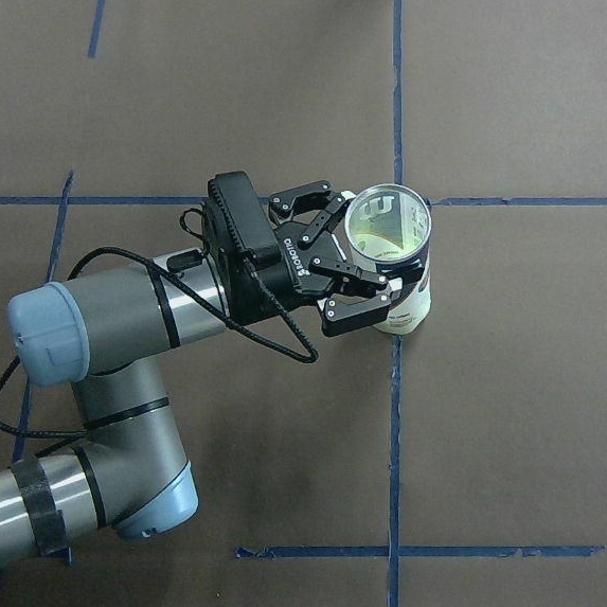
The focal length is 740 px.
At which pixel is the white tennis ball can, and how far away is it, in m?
(390, 227), 0.740 m
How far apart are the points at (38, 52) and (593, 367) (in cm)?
81.3
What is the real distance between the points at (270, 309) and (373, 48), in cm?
49.7
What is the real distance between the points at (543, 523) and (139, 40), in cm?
78.4
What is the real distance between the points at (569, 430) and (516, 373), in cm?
8.3
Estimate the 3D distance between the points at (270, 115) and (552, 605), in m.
0.654
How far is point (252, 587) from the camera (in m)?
0.742
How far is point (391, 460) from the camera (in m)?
0.788
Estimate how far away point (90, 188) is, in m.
0.898
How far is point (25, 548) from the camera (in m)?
0.590
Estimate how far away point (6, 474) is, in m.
0.604
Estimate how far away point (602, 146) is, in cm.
92.9
